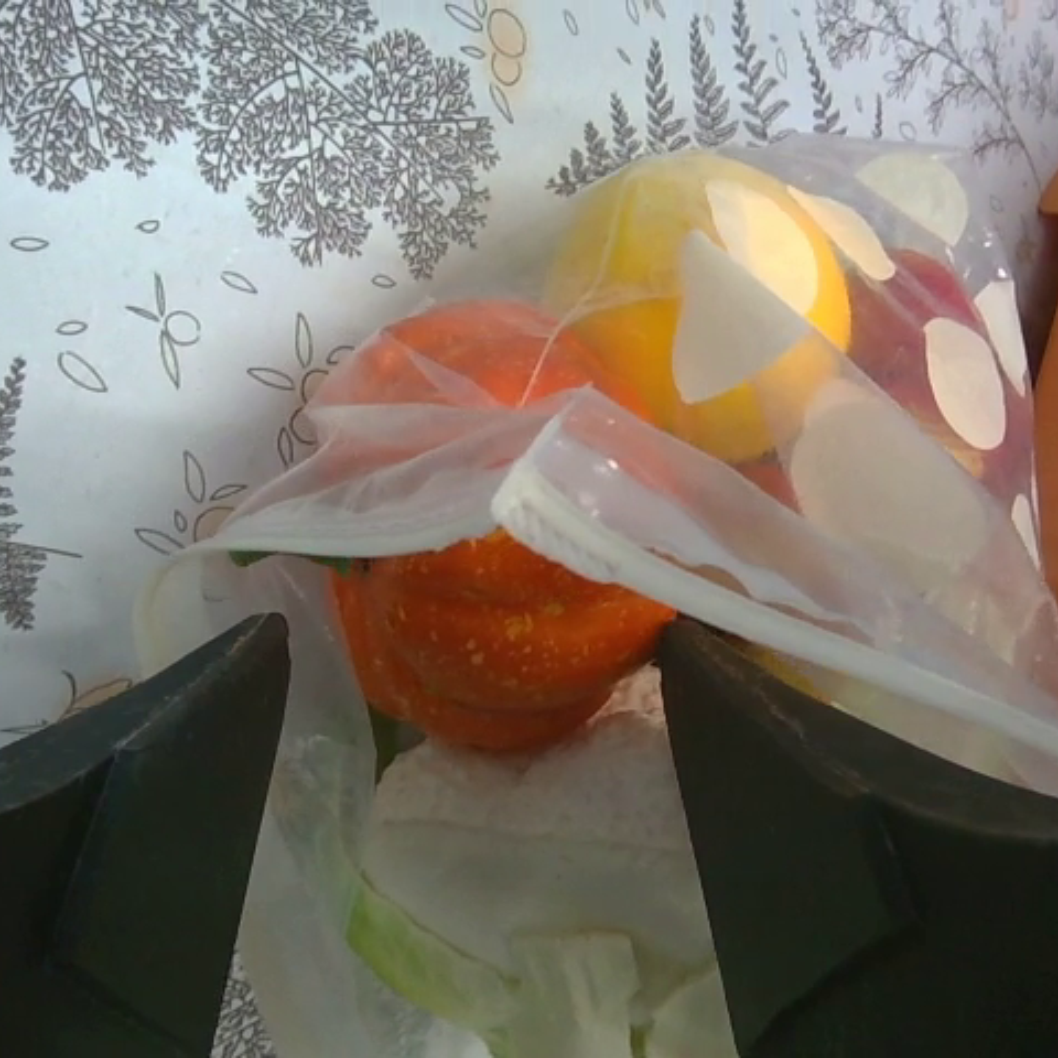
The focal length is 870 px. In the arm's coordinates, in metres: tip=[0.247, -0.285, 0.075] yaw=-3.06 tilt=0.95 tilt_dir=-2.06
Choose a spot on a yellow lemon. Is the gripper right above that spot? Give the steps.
Yellow lemon: pixel (688, 258)
Spot straight below the gripper: (470, 641)
Gap right in the picture ≈ 0.028 m
Gap up in the picture ≈ 0.065 m
Picture right, in the arm's axes = (cos(yaw), sin(yaw)) = (cos(-3.06), sin(-3.06)) = (-0.997, -0.082)
Picture up, in the arm's axes = (-sin(yaw), cos(yaw)) = (0.082, -0.997)
Move = gap right × picture right + gap up × picture up = 0.028 × (-0.997, -0.082) + 0.065 × (0.082, -0.997) = (-0.023, -0.067) m
Target = tip + move = (0.247, -0.285) + (-0.023, -0.067) = (0.224, -0.352) m
Distance to move = √((-0.023)² + (-0.067)²) = 0.071 m
Lined up (within 0.02 m)? 0.071 ≥ 0.02, so no
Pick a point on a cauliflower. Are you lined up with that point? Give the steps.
Cauliflower: pixel (532, 909)
Spot straight below the gripper: (470, 641)
Gap right in the picture ≈ 0.000 m
Gap up in the picture ≈ -0.041 m
Picture right, in the arm's axes = (cos(yaw), sin(yaw)) = (cos(-3.06), sin(-3.06)) = (-0.997, -0.082)
Picture up, in the arm's axes = (-sin(yaw), cos(yaw)) = (0.082, -0.997)
Move = gap right × picture right + gap up × picture up = 0.000 × (-0.997, -0.082) + (-0.041) × (0.082, -0.997) = (-0.003, 0.041) m
Target = tip + move = (0.247, -0.285) + (-0.003, 0.041) = (0.244, -0.244) m
Distance to move = √((-0.003)² + 0.041²) = 0.041 m
Lined up (within 0.02 m)? 0.041 ≥ 0.02, so no
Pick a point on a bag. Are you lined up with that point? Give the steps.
Bag: pixel (832, 461)
Spot straight below the gripper: (470, 641)
Gap right in the picture ≈ 0.050 m
Gap up in the picture ≈ 0.032 m
Picture right, in the arm's axes = (cos(yaw), sin(yaw)) = (cos(-3.06), sin(-3.06)) = (-0.997, -0.082)
Picture up, in the arm's axes = (-sin(yaw), cos(yaw)) = (0.082, -0.997)
Move = gap right × picture right + gap up × picture up = 0.050 × (-0.997, -0.082) + 0.032 × (0.082, -0.997) = (-0.047, -0.036) m
Target = tip + move = (0.247, -0.285) + (-0.047, -0.036) = (0.200, -0.321) m
Distance to move = √((-0.047)² + (-0.036)²) = 0.059 m
Lined up (within 0.02 m)? 0.059 ≥ 0.02, so no
